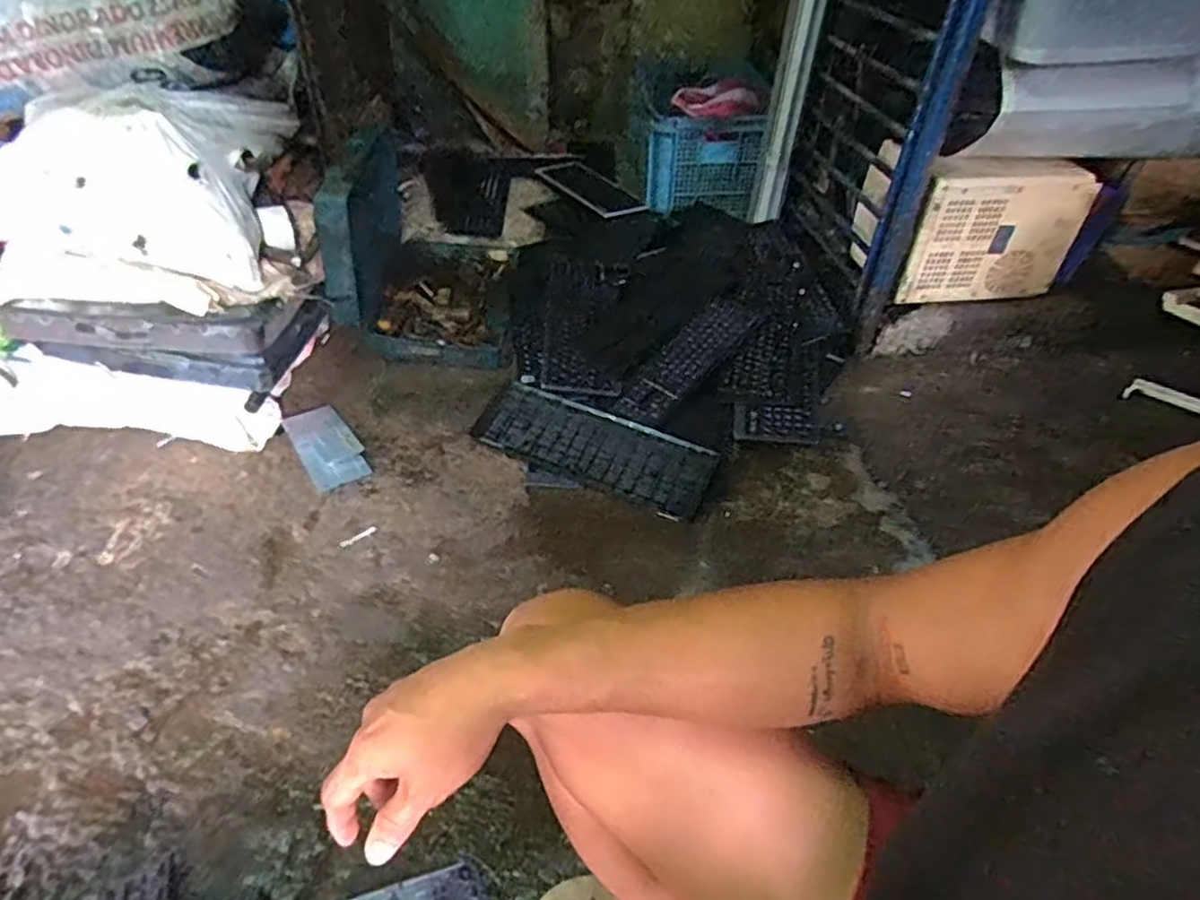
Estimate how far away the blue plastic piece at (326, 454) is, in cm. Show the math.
Endpoints: (308, 410), (347, 483)
True span: about 15.3 cm
Span in pixels = sqrt((347 - 308)^2 + (483 - 410)^2) = 83 px
Focal length: about 690 px
Distance = focal length * true span / span in pixels = 690 * 15.3 / 83 = 127.2 cm
